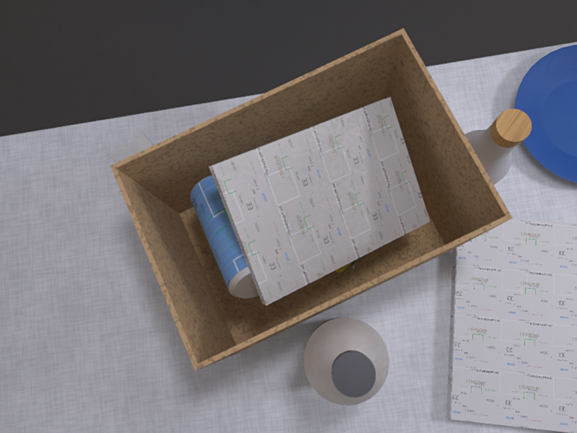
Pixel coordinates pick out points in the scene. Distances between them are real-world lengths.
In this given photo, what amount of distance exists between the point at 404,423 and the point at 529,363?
0.163 meters

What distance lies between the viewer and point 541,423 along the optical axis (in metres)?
0.604

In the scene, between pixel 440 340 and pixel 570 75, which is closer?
pixel 440 340

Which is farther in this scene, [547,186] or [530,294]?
[547,186]

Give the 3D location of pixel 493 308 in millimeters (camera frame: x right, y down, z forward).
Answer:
(246, 110, 632)

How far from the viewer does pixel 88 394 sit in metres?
0.661

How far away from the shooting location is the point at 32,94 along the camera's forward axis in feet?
5.501

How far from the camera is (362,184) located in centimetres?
52.2

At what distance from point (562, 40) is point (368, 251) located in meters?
1.428

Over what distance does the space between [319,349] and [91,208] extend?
0.410 meters

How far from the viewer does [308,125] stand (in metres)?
0.603

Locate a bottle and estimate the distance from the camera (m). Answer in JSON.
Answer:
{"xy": [348, 364], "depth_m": 0.359}

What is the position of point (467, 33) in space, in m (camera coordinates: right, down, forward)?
(0.550, -0.564, 1.622)

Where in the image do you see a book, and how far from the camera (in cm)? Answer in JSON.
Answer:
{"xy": [320, 198], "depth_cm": 50.4}

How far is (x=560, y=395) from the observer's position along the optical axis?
60.9 centimetres

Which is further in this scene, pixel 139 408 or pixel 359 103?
pixel 139 408

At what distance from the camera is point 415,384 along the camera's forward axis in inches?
25.15

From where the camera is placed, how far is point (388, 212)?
53.5 centimetres

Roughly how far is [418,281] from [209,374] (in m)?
0.287
